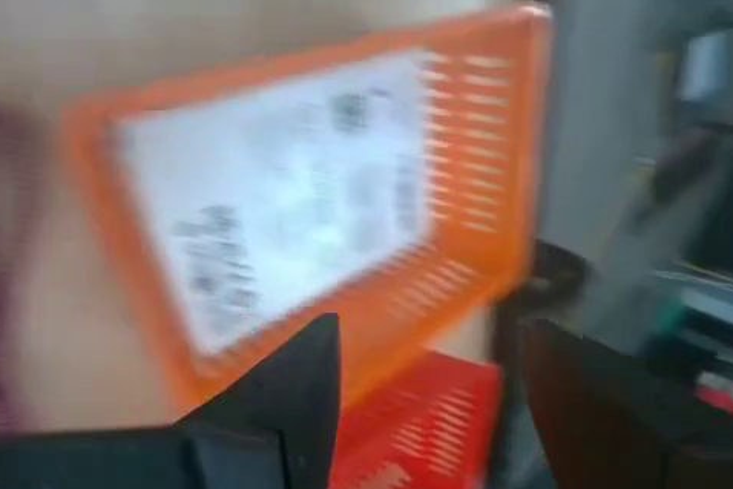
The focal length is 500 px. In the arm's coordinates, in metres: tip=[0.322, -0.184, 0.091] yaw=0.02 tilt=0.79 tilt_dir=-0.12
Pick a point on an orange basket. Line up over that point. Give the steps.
Orange basket: pixel (397, 302)
Spot straight below the gripper: (236, 234)
Error right in the image ≈ 0.057 m
Error up in the image ≈ -0.042 m
Image right, in the arm's axes = (cos(yaw), sin(yaw)) = (cos(0.02), sin(0.02)) = (1.000, 0.020)
Image up, in the arm's axes = (-sin(yaw), cos(yaw)) = (-0.020, 1.000)
Move = error right × image right + error up × image up = 0.057 × (1.000, 0.020) + (-0.042) × (-0.020, 1.000) = (0.058, -0.041) m
Target = tip + move = (0.322, -0.184) + (0.058, -0.041) = (0.380, -0.225) m
Distance to move = √(0.058² + (-0.041)²) = 0.071 m
Lined up before moving (within 0.02 m)? 0.071 ≥ 0.02, so no
